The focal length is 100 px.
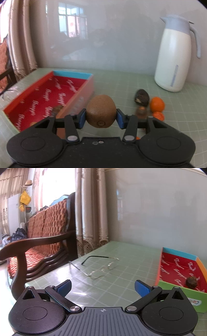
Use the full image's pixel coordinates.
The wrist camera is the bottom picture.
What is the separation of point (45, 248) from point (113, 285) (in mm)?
934

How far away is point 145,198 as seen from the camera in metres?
0.467

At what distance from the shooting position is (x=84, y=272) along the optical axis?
0.300 m

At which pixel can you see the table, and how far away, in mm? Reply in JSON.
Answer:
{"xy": [129, 258], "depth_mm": 389}

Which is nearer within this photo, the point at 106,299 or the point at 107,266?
the point at 106,299

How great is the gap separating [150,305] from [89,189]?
2.163 feet

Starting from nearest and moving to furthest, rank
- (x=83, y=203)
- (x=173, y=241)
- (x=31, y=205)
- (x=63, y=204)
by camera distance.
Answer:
(x=173, y=241) → (x=83, y=203) → (x=63, y=204) → (x=31, y=205)

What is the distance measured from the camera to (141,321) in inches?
1.85

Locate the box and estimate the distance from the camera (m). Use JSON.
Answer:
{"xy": [174, 252], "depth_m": 0.316}

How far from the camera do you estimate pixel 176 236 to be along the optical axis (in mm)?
437

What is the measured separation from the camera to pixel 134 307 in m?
0.062

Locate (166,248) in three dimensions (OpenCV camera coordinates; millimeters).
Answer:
(257, -35, 332)

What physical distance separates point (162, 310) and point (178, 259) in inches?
14.80

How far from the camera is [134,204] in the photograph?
1.710 ft

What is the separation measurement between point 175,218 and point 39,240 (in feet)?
2.644

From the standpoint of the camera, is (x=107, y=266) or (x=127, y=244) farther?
(x=127, y=244)

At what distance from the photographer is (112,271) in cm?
30.5

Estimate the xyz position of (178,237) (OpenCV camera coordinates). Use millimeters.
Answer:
(441, -116, 426)

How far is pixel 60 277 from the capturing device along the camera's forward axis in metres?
0.276
